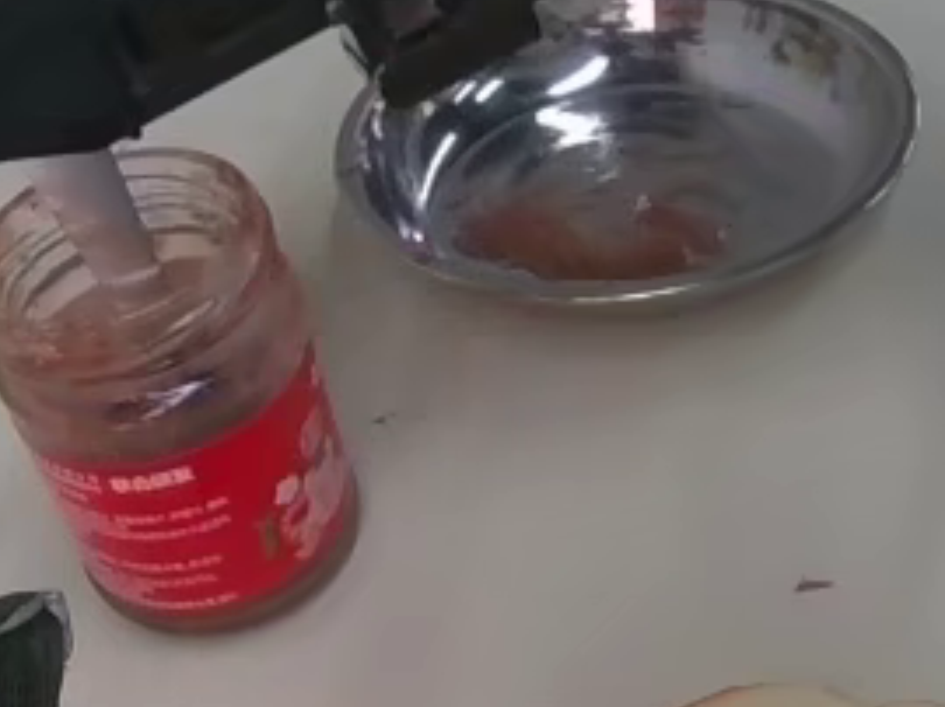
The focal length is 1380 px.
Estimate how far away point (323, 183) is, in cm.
37.2
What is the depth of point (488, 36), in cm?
21.9
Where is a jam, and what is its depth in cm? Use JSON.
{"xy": [159, 397], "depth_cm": 22.5}
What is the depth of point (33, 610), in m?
0.10
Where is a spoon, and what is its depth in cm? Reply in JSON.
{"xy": [92, 232], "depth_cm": 22.6}
